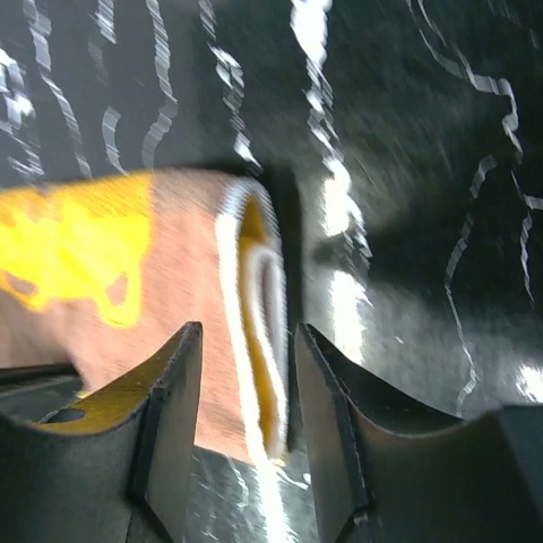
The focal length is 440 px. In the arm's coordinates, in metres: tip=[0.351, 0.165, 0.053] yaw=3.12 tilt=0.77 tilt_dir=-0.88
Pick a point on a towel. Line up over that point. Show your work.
Towel: pixel (82, 272)
Going straight down, the gripper lands at: (305, 295)
Gap right in the image ~ -0.115 m
Gap up in the image ~ -0.002 m
Image right, in the arm's axes = (cos(yaw), sin(yaw)) = (cos(3.12), sin(3.12)) = (-1.000, 0.022)
Image up, in the arm's axes = (-sin(yaw), cos(yaw)) = (-0.022, -1.000)
Move = gap right * image right + gap up * image up = -0.115 * (-1.000, 0.022) + (-0.002) * (-0.022, -1.000) = (0.115, -0.001) m
Goal = tip + move = (0.351, 0.165) + (0.115, -0.001) = (0.466, 0.164) m
Length of the move = sqrt(0.115**2 + (-0.001)**2) = 0.115 m
Already lined up (within 0.02 m)? 0.115 >= 0.02, so no
